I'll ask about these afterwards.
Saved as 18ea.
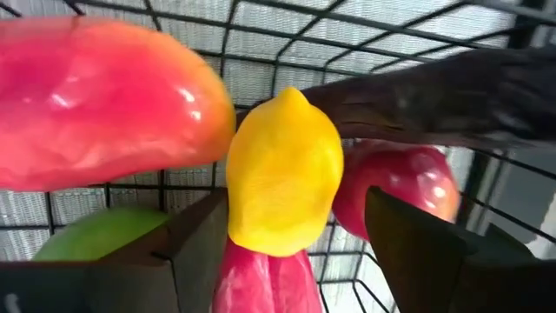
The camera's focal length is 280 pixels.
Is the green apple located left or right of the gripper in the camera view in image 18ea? left
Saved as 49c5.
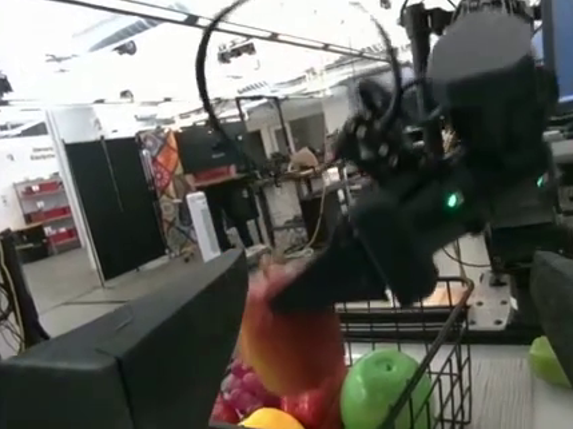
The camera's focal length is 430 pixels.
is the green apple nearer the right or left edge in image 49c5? right
